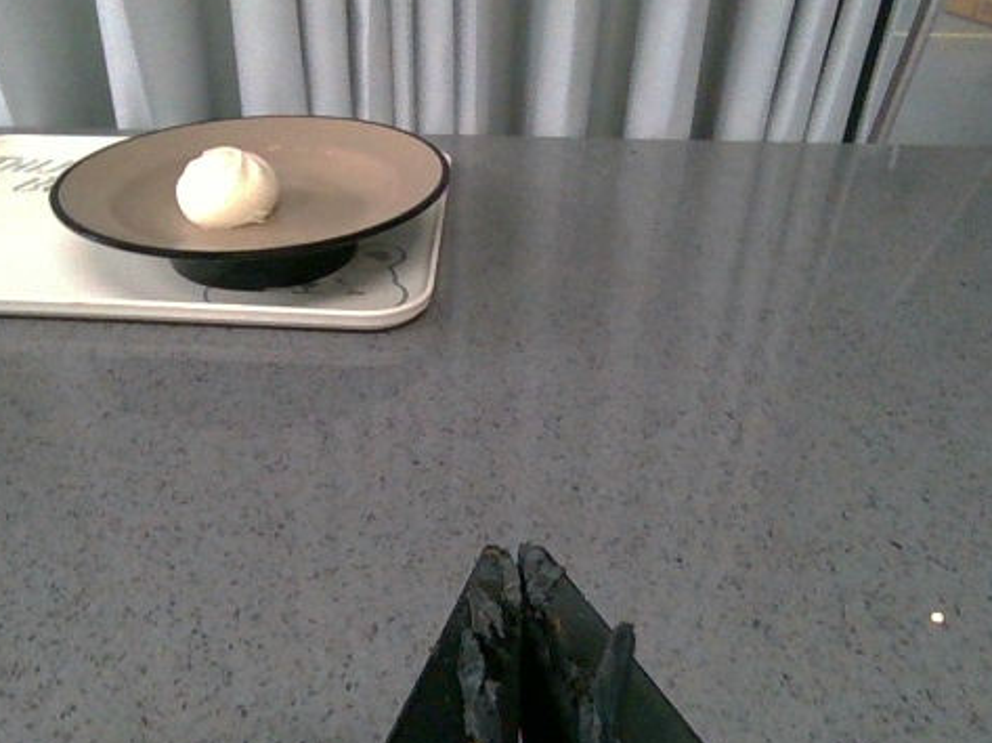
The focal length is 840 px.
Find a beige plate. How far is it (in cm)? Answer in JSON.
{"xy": [357, 179], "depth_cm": 53.5}
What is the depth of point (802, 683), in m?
0.251
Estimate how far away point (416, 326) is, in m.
0.440
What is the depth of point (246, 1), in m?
0.661
